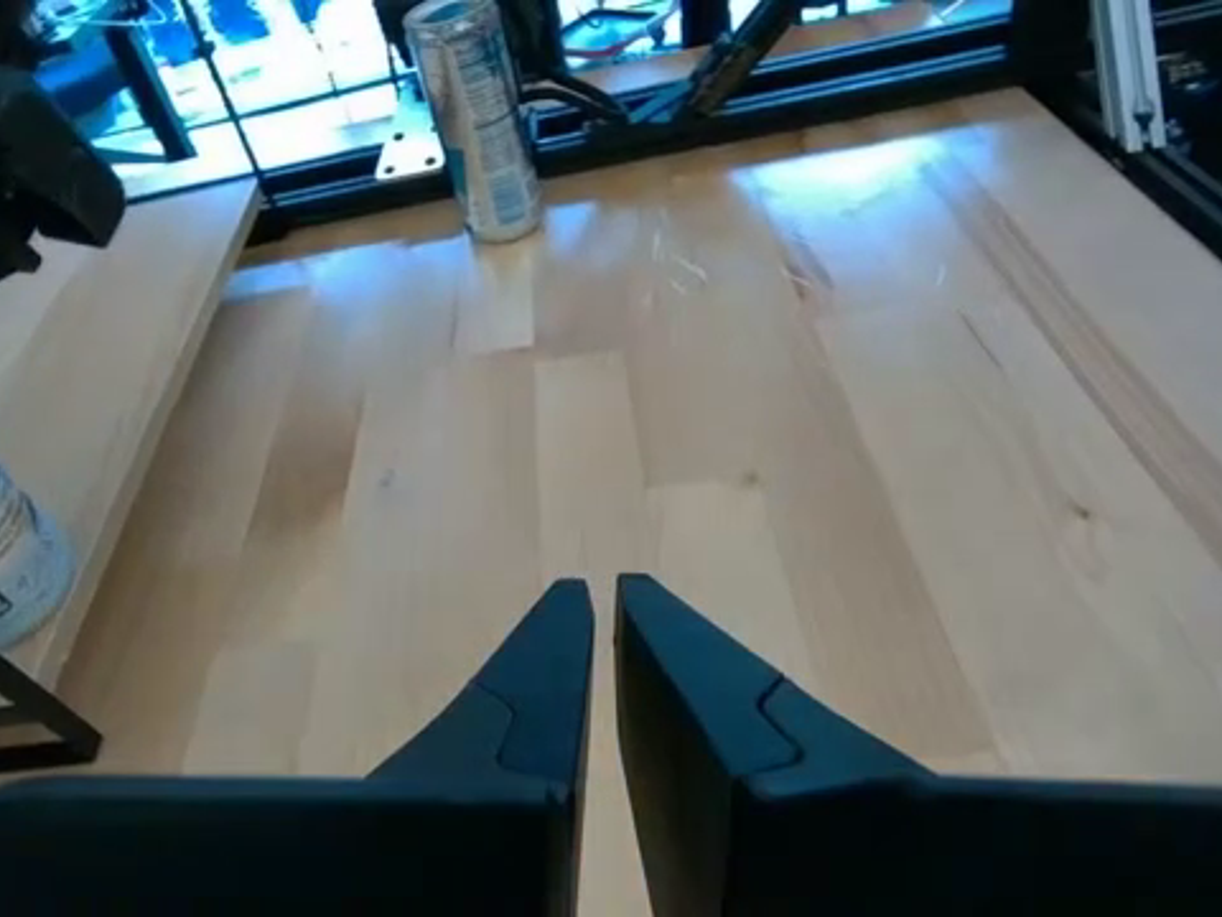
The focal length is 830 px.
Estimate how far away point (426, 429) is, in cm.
41.1
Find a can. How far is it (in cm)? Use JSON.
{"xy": [490, 205], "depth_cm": 50.3}
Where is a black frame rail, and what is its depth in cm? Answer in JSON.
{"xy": [31, 709], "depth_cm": 28.9}
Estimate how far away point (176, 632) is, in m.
0.352
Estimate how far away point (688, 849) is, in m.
0.069
